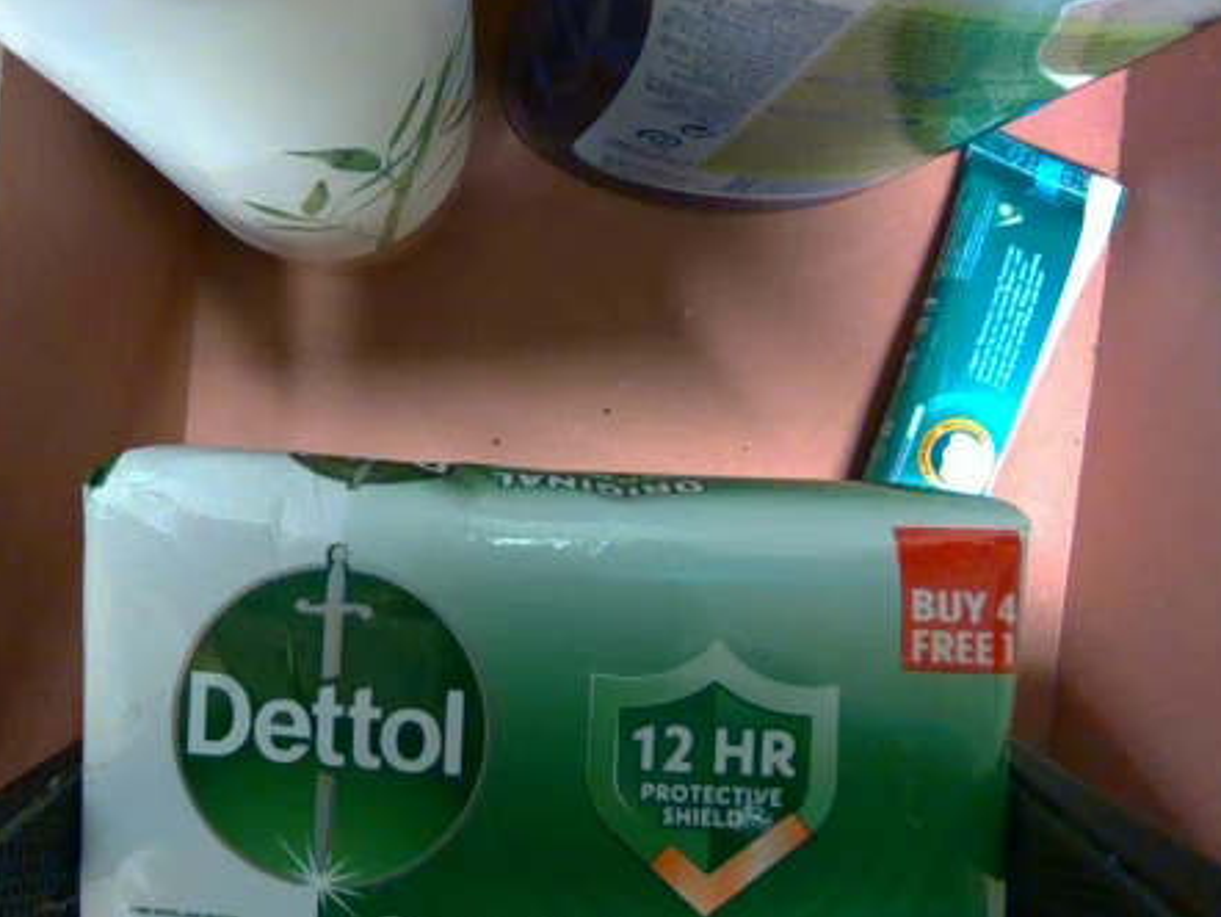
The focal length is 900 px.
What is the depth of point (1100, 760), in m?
0.18
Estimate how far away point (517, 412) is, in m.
0.18
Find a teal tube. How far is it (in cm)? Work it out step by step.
Pixel: (1040, 205)
Opposite edges: (927, 305), (1053, 345)
Apparent size = sqrt((1053 - 927)^2 + (345 - 305)^2) = 132 px
Physical size: about 2.6 cm
Depth = focal length * physical size / apparent size = 900 * 2.6 / 132 = 17.7 cm
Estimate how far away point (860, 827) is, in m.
0.07
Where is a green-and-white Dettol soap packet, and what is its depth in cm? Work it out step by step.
Pixel: (523, 713)
Opposite edges: (86, 704), (1006, 717)
Apparent size = sqrt((1006 - 86)^2 + (717 - 704)^2) = 920 px
Physical size: about 7.8 cm
Depth = focal length * physical size / apparent size = 900 * 7.8 / 920 = 7.6 cm
